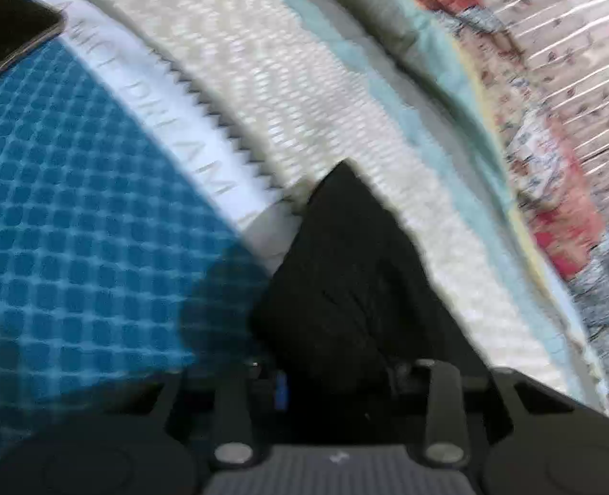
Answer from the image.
<question>Say which is nearer to the lens: point x=328, y=141 or point x=220, y=241.
(A) point x=220, y=241 (B) point x=328, y=141</question>
<answer>(A) point x=220, y=241</answer>
<question>Between point x=300, y=192 and point x=593, y=51, how far is it?
(A) 27.3 cm (B) 131.8 cm (C) 59.9 cm</question>
<answer>(B) 131.8 cm</answer>
<question>Now find how far point x=506, y=267 is from point x=220, y=241.
(A) 64.5 cm (B) 22.7 cm (C) 45.5 cm (D) 32.1 cm</question>
<answer>(C) 45.5 cm</answer>
